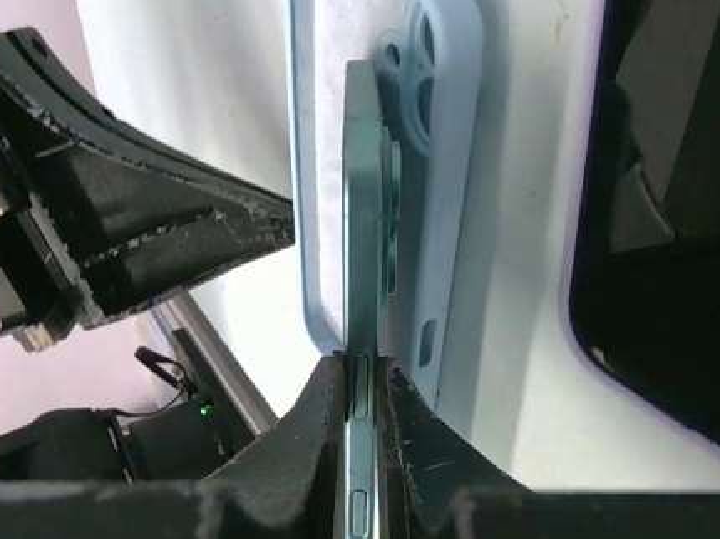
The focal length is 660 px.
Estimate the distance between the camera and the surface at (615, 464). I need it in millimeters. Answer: 144 millimeters
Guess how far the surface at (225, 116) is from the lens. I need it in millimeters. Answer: 308 millimeters
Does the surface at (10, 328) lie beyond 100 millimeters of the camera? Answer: Yes
